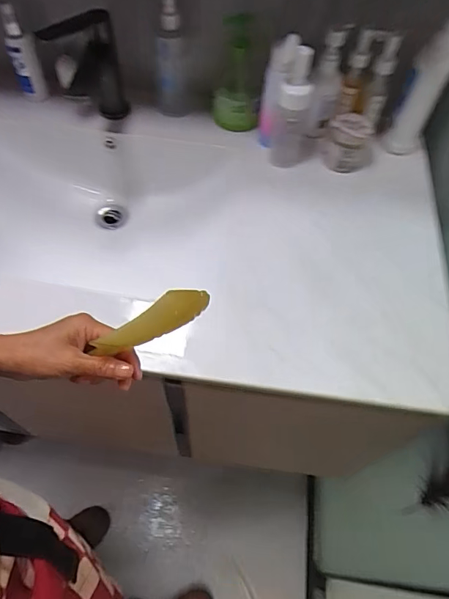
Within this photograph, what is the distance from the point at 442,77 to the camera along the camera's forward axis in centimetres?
63.5

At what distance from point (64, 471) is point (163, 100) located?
100.9 cm

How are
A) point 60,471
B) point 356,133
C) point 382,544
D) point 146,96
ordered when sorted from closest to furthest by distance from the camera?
point 356,133 → point 146,96 → point 382,544 → point 60,471

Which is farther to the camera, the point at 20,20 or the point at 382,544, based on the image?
the point at 382,544

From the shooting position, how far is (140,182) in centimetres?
79.0

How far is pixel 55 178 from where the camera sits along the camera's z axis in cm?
77.8

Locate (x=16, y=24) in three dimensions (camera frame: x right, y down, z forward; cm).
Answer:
(-32.6, -43.0, 66.6)

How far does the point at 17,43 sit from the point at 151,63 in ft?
0.708

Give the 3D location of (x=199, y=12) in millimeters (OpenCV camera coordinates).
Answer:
(-37, -425, 638)

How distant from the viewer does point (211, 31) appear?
638mm

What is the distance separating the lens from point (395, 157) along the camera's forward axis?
719 millimetres

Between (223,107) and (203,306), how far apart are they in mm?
507

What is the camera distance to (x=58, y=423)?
845 mm

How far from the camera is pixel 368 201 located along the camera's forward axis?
66.8cm

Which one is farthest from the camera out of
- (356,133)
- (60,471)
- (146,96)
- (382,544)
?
(60,471)

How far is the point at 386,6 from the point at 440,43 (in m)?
0.099

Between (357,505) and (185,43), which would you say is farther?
(357,505)

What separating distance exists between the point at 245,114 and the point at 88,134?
0.274 meters

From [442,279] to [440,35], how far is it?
339 mm

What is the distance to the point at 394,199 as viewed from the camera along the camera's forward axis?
649 millimetres

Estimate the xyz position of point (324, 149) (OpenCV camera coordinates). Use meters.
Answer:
(0.162, -0.243, 0.701)

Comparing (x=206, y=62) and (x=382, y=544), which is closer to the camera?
(x=206, y=62)

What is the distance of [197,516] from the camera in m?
1.213
